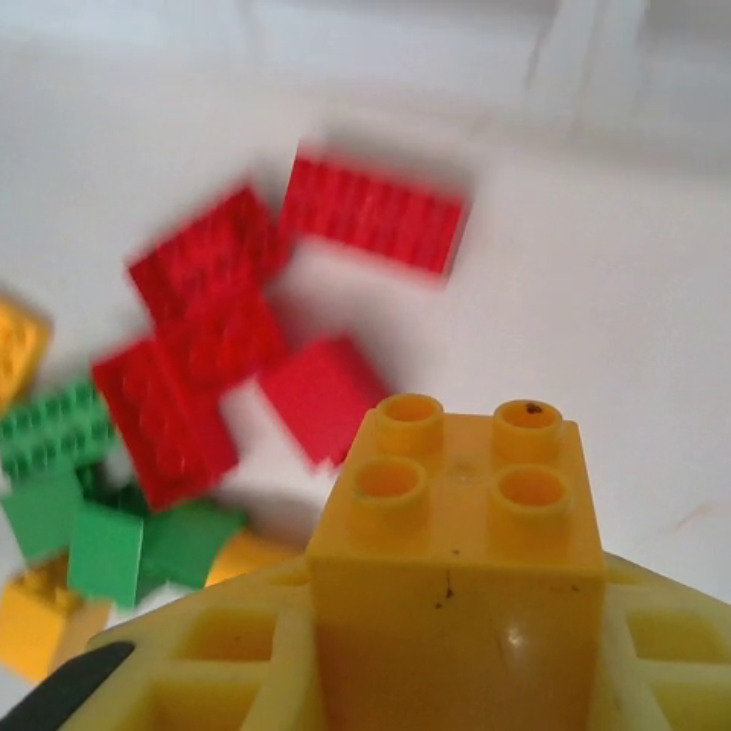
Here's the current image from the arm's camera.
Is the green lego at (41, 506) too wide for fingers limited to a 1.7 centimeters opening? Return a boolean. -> true
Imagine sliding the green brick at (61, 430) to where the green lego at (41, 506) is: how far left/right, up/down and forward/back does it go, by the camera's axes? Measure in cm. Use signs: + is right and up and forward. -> (-0.8, -3.2, 0.0)
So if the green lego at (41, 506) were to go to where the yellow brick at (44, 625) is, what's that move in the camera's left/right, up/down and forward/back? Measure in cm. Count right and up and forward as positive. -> (0.2, -4.9, -0.1)
